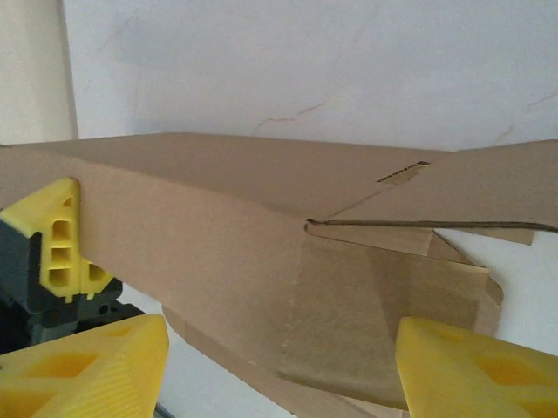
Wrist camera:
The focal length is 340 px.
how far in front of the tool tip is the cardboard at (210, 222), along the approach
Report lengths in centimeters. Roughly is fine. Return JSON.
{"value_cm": 4}

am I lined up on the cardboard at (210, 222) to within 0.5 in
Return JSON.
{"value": false}

